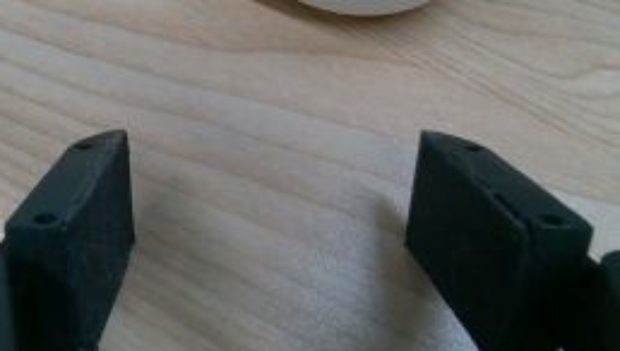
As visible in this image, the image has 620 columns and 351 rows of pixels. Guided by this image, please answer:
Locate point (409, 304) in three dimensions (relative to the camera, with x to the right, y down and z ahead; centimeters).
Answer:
(1.8, 2.4, 10.5)

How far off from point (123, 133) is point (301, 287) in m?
0.045

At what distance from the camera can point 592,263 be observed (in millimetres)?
70

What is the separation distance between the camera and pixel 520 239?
0.070 metres

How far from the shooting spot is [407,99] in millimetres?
127

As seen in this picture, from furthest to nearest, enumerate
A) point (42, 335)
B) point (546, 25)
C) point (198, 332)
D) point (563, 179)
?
1. point (546, 25)
2. point (563, 179)
3. point (198, 332)
4. point (42, 335)

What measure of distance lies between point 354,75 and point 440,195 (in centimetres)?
5.0

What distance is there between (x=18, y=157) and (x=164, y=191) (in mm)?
34

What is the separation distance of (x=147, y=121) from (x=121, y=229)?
3.8 cm

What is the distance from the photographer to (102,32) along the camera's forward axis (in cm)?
12.5

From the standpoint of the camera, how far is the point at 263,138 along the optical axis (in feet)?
0.384

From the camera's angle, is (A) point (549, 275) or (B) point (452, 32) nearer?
(A) point (549, 275)

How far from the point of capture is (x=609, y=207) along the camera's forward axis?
0.121m

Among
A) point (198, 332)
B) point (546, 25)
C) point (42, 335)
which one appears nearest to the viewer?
point (42, 335)

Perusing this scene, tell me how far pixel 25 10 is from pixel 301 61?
0.240 feet

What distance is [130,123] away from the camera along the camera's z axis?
114mm

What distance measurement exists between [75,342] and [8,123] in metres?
0.069

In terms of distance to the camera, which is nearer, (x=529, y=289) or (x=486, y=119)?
(x=529, y=289)

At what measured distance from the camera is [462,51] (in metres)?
0.136

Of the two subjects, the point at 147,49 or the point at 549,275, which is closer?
the point at 549,275

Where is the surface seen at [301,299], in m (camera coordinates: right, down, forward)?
(-0.002, 0.024, 0.102)

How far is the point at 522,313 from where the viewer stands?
2.83 inches

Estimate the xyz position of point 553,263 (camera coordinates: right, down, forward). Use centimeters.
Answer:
(2.9, 1.1, 6.9)
